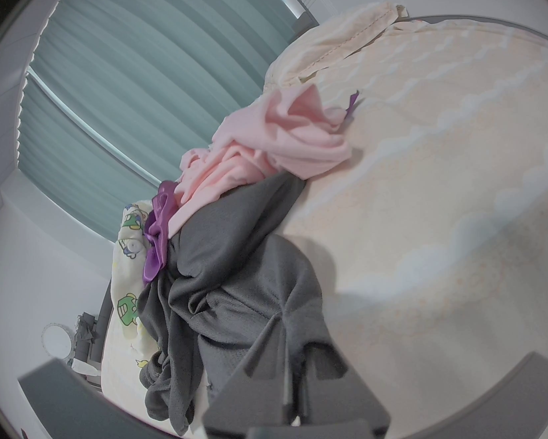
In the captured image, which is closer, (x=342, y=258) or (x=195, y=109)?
(x=342, y=258)

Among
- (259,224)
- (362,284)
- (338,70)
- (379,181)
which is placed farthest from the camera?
(338,70)

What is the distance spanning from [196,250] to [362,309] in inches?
4.75

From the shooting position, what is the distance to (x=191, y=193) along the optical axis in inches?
6.07

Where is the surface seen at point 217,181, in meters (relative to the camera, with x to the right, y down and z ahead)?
(-0.046, -0.030, 0.135)

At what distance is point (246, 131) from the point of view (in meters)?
0.109

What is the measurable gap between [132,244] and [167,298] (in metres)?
0.077

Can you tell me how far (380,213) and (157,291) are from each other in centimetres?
20.7

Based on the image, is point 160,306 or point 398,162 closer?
point 398,162

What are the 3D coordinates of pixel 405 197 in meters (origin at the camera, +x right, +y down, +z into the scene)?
(0.072, -0.013, 0.079)

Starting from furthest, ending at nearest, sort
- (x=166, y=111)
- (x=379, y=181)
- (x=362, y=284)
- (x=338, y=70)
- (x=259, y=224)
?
(x=166, y=111) → (x=338, y=70) → (x=259, y=224) → (x=379, y=181) → (x=362, y=284)

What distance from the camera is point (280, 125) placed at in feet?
0.370

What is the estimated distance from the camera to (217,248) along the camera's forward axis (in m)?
0.118

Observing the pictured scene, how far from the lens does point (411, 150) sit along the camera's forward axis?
0.089 meters

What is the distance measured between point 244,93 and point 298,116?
1.342 meters

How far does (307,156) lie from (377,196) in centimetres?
5.1

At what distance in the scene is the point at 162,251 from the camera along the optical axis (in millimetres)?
160

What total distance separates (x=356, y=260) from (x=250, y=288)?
0.221 ft

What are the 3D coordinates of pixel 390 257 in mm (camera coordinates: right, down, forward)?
(56, 18, 70)

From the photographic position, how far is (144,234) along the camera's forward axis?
0.179 meters

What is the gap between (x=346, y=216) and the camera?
0.329ft

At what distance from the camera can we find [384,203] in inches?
3.40

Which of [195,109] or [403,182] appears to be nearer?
[403,182]
